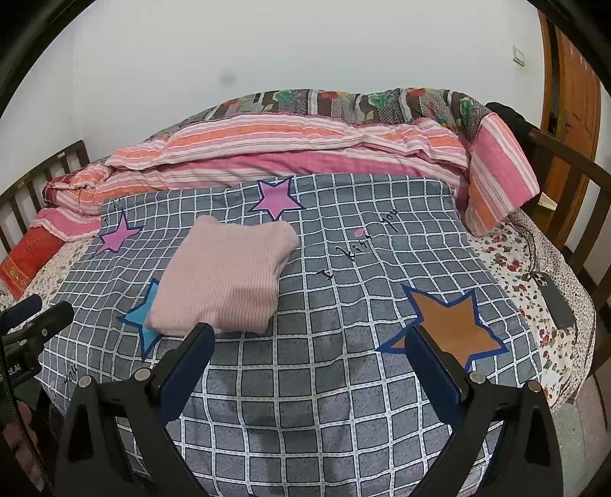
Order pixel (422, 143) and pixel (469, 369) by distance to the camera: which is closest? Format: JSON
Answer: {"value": "pixel (469, 369)"}
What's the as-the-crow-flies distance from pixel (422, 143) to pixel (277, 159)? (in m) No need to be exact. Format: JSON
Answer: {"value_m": 0.35}
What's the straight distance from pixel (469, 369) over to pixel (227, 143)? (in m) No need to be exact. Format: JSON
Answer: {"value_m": 0.64}
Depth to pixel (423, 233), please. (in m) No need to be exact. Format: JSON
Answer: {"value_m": 0.43}
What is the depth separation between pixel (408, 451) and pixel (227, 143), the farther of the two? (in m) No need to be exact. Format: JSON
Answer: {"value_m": 0.31}
